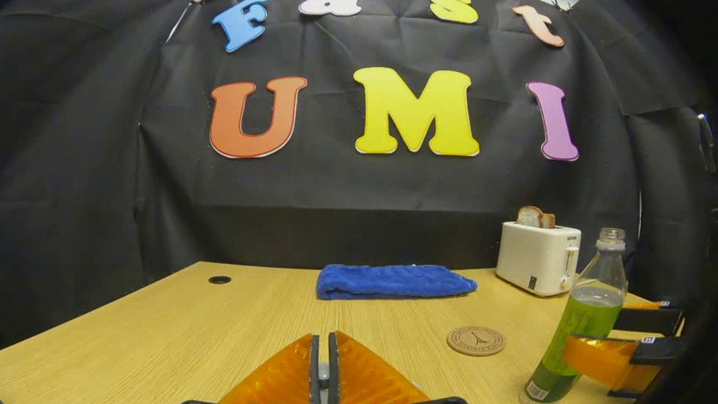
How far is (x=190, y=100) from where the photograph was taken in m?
0.717

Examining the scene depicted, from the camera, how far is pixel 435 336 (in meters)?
0.350

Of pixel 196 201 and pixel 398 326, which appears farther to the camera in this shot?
pixel 196 201

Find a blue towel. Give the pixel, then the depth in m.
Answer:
(394, 281), 0.538 m

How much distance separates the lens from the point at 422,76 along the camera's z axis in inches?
28.18

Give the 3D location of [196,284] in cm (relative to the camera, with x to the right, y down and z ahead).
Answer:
(-36.1, 20.6, 50.7)

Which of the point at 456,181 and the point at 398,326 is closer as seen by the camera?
the point at 398,326

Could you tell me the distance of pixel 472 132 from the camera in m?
0.695

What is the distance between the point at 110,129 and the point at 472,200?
1.082m

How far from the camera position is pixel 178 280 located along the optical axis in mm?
521

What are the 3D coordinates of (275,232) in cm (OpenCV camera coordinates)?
(-22.3, 9.3, 70.6)

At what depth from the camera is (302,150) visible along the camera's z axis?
2.383ft

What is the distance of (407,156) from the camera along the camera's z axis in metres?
0.709

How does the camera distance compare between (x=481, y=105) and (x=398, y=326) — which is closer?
(x=398, y=326)

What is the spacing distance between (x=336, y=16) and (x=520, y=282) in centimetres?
104.2

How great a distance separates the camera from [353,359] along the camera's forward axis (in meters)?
0.110

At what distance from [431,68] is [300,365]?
855 millimetres

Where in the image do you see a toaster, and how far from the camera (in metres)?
(537, 256), 0.469 metres

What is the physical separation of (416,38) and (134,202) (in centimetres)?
108.2
